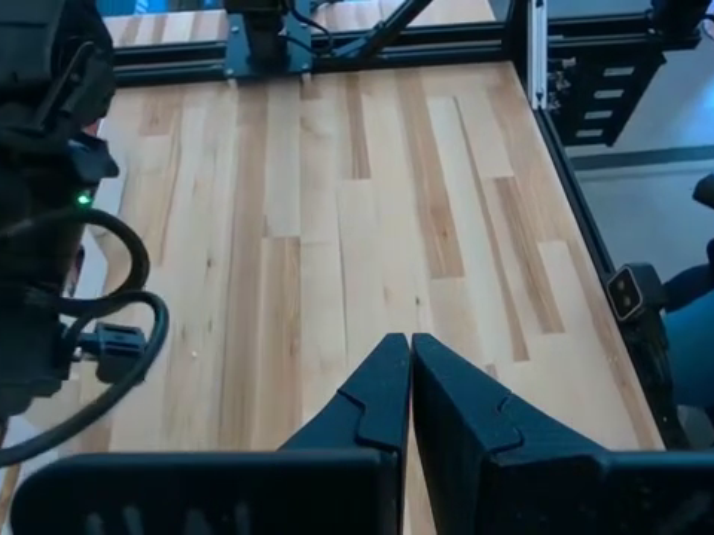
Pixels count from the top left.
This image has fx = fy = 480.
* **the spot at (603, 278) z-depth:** 50.8 centimetres.
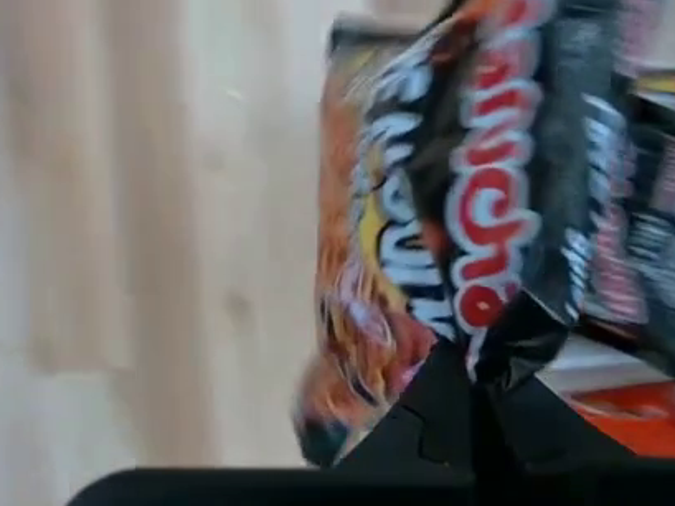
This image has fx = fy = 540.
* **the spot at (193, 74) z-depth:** 27.8 centimetres.
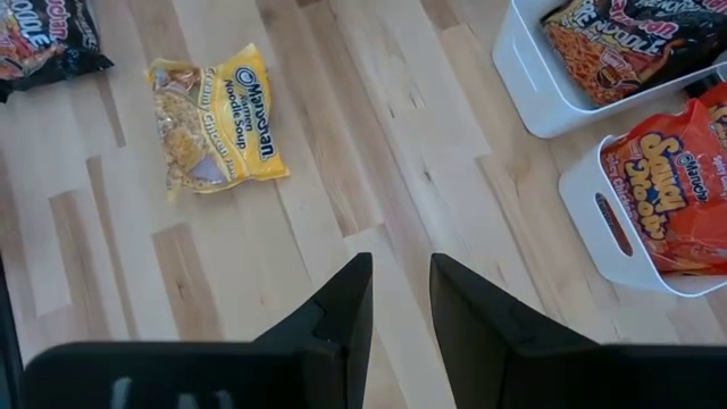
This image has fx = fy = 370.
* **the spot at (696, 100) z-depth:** 26.8 centimetres.
